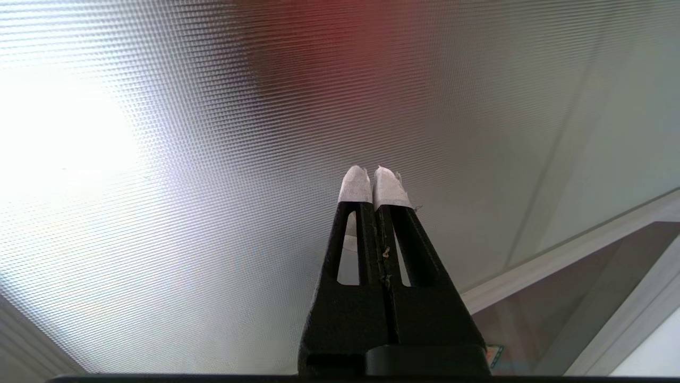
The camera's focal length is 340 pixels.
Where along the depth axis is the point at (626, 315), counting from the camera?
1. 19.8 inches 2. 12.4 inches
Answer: 1
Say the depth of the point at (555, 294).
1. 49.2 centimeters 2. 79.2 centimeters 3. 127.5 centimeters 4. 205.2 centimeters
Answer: 1
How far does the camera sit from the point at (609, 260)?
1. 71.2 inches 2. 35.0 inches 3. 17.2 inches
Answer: 3
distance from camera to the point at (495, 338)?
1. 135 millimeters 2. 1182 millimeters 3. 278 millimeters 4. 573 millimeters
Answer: 4
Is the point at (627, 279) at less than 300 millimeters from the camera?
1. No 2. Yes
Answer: 1
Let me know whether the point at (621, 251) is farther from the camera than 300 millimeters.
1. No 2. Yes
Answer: 2
